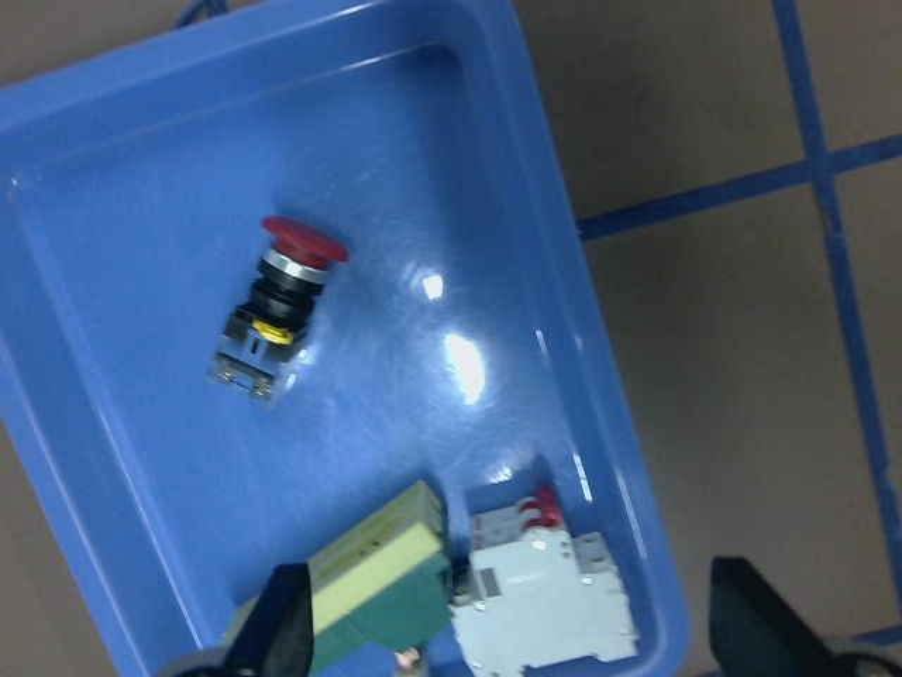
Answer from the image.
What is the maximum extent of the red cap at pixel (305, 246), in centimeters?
about 3.2 cm
